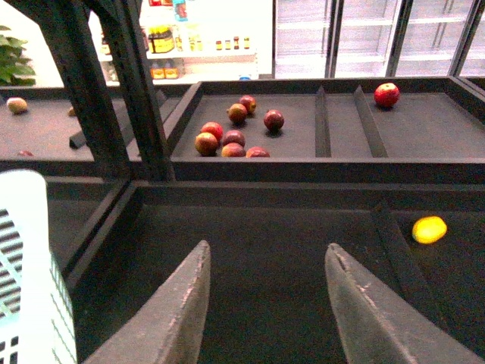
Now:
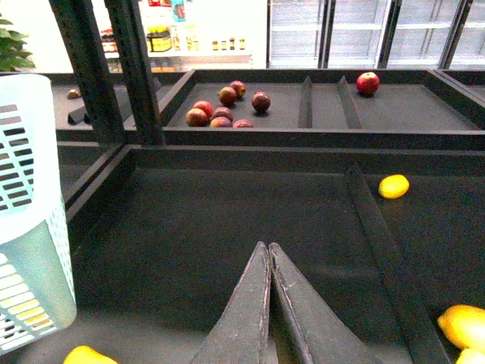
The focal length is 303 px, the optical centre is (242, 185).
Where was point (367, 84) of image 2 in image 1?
[387, 96]
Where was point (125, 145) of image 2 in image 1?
[131, 181]
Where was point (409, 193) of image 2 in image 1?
[446, 236]
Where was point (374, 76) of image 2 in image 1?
[394, 88]
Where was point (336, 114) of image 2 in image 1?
[354, 132]
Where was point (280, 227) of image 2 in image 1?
[306, 284]
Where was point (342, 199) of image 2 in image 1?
[371, 244]
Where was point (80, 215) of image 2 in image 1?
[87, 277]
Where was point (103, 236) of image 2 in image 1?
[113, 298]
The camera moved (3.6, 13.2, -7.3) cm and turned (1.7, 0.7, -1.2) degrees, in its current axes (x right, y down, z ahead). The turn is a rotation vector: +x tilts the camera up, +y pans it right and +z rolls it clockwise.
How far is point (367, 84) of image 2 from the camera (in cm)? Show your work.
Match in image 1: (387, 96)
Lens distortion: small
With the camera's turn undone = (387, 96) rotated by (-1.7, -0.7, 1.2) degrees = (383, 109)
Parallax in y = 109 - 84 = 25 px
Pixels from centre = 109 - 185 = -76 px
Depth = (focal length × move down - pixels from centre × move ahead) / parallax = (303 × 13.2 - (-76) × (-7.3)) / 25 = (3999.6 - 554.8) / 25 = 3444.8 / 25 = 137.8 cm
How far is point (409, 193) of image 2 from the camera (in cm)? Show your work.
Match in image 1: (446, 236)
Lens distortion: small
With the camera's turn undone = (446, 236) rotated by (-1.7, -0.7, 1.2) degrees = (441, 249)
Parallax in y = 249 - 193 = 56 px
Pixels from centre = 249 - 185 = 64 px
Depth = (focal length × move down - pixels from centre × move ahead) / parallax = (303 × 13.2 - 64 × (-7.3)) / 56 = (3999.6 - (-467.2)) / 56 = 4466.8 / 56 = 79.8 cm
